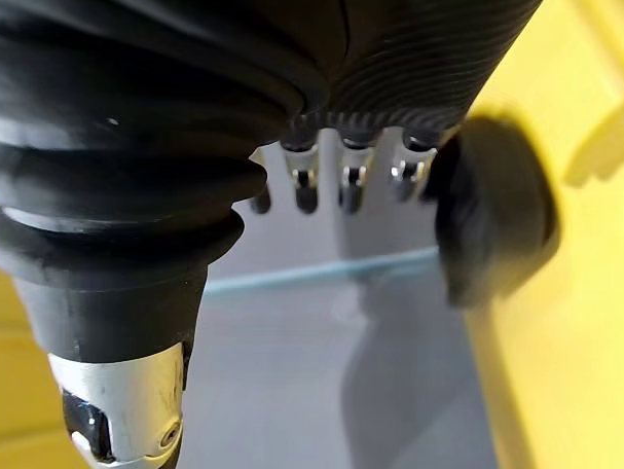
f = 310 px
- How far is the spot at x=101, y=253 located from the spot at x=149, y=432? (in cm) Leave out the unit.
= 5.2
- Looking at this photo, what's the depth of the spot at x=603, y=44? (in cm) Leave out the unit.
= 15.1
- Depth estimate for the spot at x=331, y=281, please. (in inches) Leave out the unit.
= 35.6
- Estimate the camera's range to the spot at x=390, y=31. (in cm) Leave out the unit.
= 6.7
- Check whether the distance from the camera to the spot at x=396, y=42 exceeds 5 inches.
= no
